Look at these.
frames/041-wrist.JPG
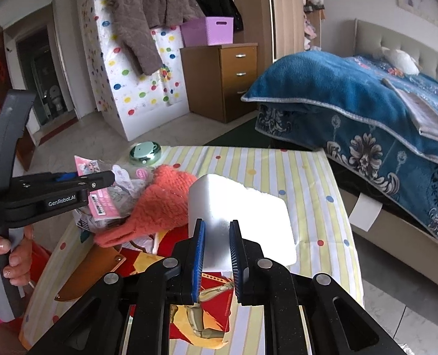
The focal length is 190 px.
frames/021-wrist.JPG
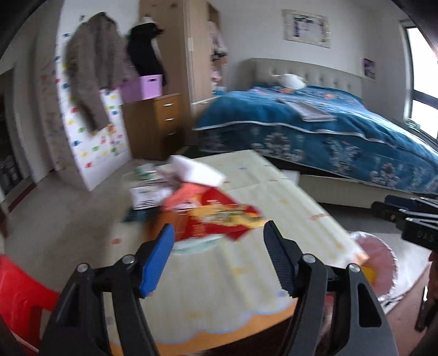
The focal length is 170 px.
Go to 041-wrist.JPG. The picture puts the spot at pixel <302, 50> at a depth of 142.3 cm.
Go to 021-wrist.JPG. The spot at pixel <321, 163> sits 60.8 cm from the camera.
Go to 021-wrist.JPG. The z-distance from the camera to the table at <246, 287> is 19.7 cm.
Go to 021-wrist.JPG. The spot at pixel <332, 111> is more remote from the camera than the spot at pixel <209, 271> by 31.8 cm.
